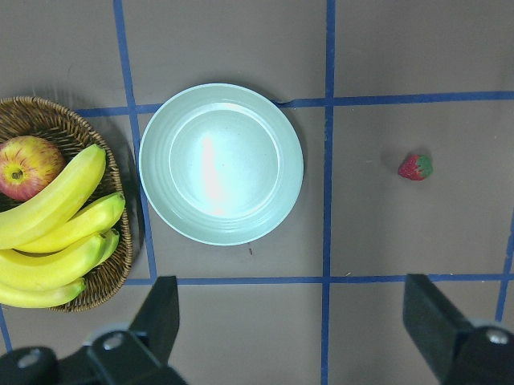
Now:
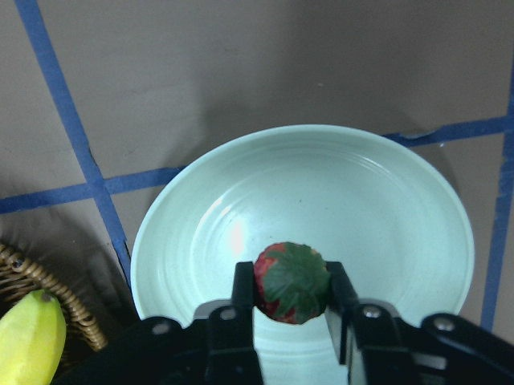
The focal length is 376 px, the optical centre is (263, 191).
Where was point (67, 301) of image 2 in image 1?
[109, 154]
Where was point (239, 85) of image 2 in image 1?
[203, 68]
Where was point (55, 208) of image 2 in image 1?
[110, 118]
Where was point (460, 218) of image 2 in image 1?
[297, 141]
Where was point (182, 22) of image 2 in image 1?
[182, 38]
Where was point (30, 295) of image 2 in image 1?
[94, 144]
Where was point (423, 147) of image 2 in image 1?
[286, 108]
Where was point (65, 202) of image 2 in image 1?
[115, 115]
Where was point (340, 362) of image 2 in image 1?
on the gripper
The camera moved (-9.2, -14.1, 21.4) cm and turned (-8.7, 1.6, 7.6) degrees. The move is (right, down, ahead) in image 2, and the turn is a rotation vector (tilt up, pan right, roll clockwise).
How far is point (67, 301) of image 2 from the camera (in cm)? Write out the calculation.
Match in image 1: (109, 154)
Lens distortion: small
Corrected for the turn = (109, 154) rotated by (8.7, -1.6, -7.6) degrees = (85, 117)
Parallax in y = 117 − 301 = -184 px
Pixels from centre = 117 − 191 = -74 px
Depth = (focal length × move down − pixels from centre × move ahead) ÷ parallax = (376 × (-14.1) − (-74) × 21.4) ÷ (-184) = (-5301.6 − (-1583.6)) ÷ (-184) = -3718 ÷ (-184) = 20.2 cm
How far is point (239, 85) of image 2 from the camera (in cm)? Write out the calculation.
Match in image 1: (203, 68)
Lens distortion: small
Corrected for the turn = (203, 68) rotated by (8.7, -1.6, -7.6) degrees = (167, 11)
Parallax in y = 11 − 85 = -74 px
Pixels from centre = 11 − 191 = -180 px
Depth = (focal length × move down − pixels from centre × move ahead) ÷ parallax = (376 × (-14.1) − (-180) × 21.4) ÷ (-74) = (-5301.6 − (-3852)) ÷ (-74) = -1449.6 ÷ (-74) = 19.6 cm
